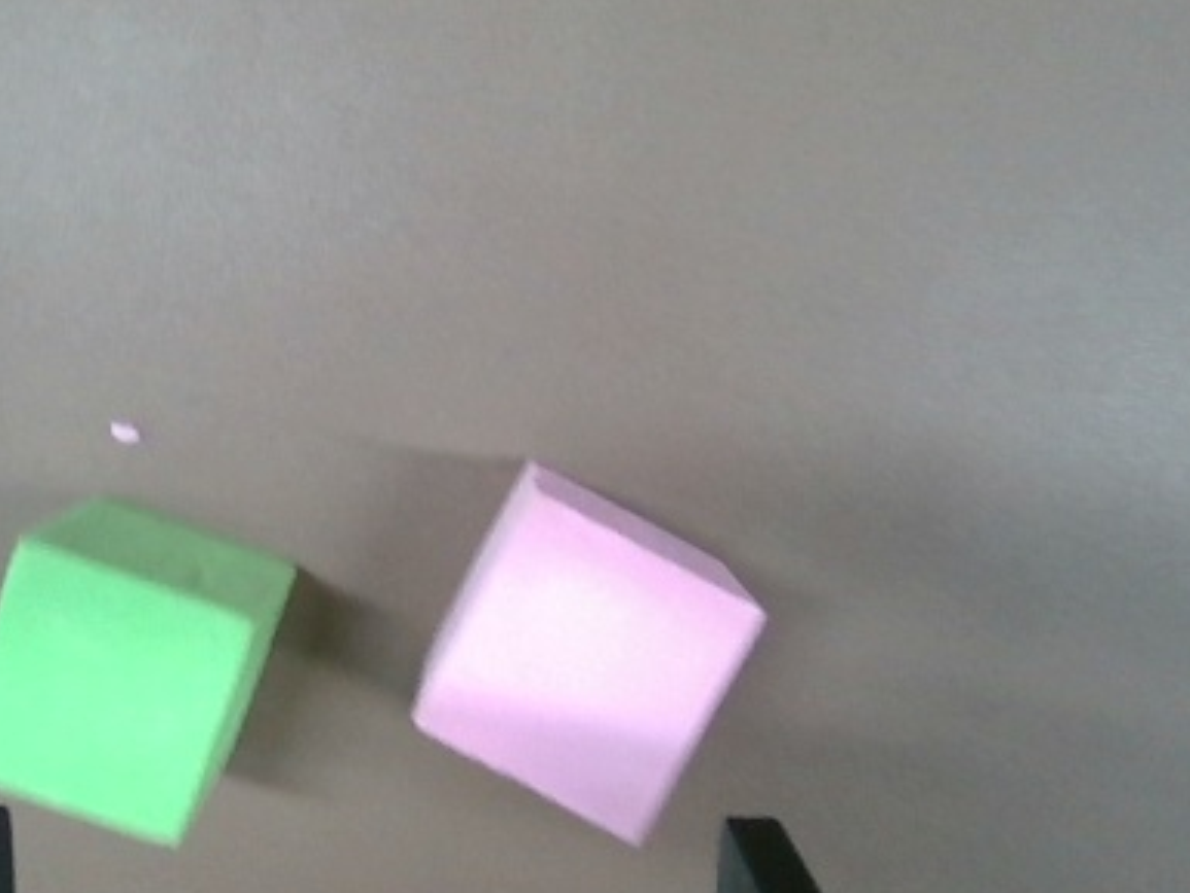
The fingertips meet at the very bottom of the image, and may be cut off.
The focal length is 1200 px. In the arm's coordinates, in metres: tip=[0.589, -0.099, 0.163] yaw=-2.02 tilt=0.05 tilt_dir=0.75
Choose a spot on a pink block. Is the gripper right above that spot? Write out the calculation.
Pink block: pixel (595, 644)
Going straight down, the gripper lands at: (428, 632)
Offset right in the image ≈ 0.039 m
Offset up in the image ≈ 0.004 m
Image right, in the arm's axes = (cos(yaw), sin(yaw)) = (cos(-2.02), sin(-2.02)) = (-0.434, -0.901)
Image up, in the arm's axes = (-sin(yaw), cos(yaw)) = (0.901, -0.434)
Move = offset right × image right + offset up × image up = 0.039 × (-0.434, -0.901) + 0.004 × (0.901, -0.434) = (-0.013, -0.037) m
New position = tip + move = (0.589, -0.099) + (-0.013, -0.037) = (0.576, -0.136) m
Distance to move = √((-0.013)² + (-0.037)²) = 0.039 m
Lined up (within 0.02 m)? 0.039 ≥ 0.02, so no
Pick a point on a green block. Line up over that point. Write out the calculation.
Green block: pixel (134, 619)
Going straight down, the gripper lands at: (428, 632)
Offset right in the image ≈ -0.066 m
Offset up in the image ≈ 0.010 m
Image right, in the arm's axes = (cos(yaw), sin(yaw)) = (cos(-2.02), sin(-2.02)) = (-0.434, -0.901)
Image up, in the arm's axes = (-sin(yaw), cos(yaw)) = (0.901, -0.434)
Move = offset right × image right + offset up × image up = -0.066 × (-0.434, -0.901) + 0.010 × (0.901, -0.434) = (0.038, 0.055) m
New position = tip + move = (0.589, -0.099) + (0.038, 0.055) = (0.627, -0.044) m
Distance to move = √(0.038² + 0.055²) = 0.067 m
Lined up already (within 0.02 m)? 0.067 ≥ 0.02, so no
